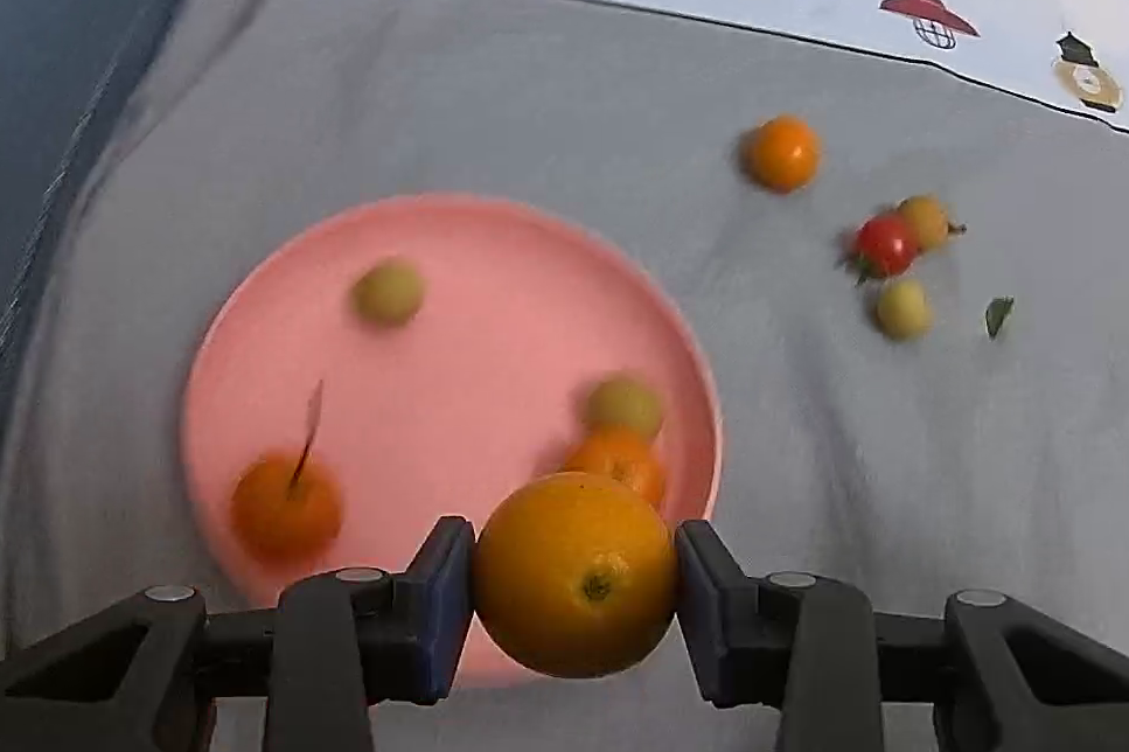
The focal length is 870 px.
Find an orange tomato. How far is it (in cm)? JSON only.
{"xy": [612, 452], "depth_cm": 30.6}
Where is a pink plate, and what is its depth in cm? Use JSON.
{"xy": [462, 404], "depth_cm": 33.6}
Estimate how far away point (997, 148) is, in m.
0.491
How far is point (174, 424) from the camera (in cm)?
29.8
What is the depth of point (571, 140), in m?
0.433
